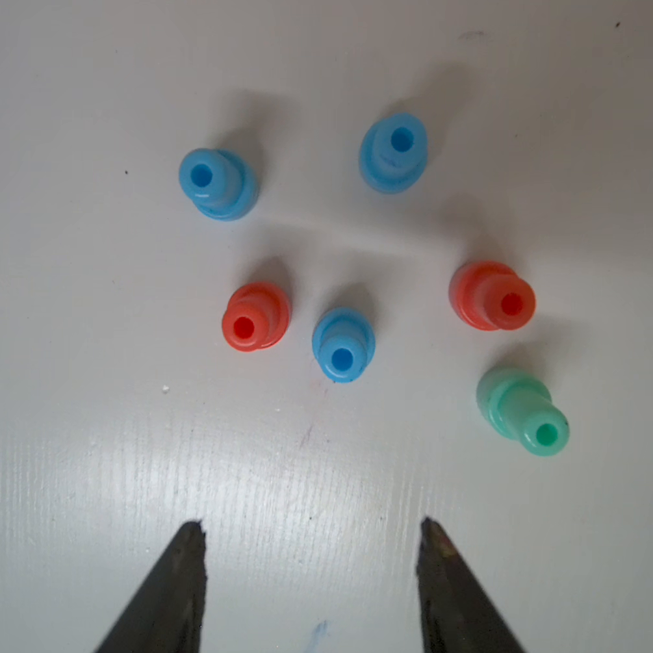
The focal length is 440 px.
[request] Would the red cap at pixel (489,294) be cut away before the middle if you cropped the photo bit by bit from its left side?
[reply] No
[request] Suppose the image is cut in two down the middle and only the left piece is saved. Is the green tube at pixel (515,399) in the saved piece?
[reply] No
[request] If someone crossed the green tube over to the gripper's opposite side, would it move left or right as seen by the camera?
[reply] Left
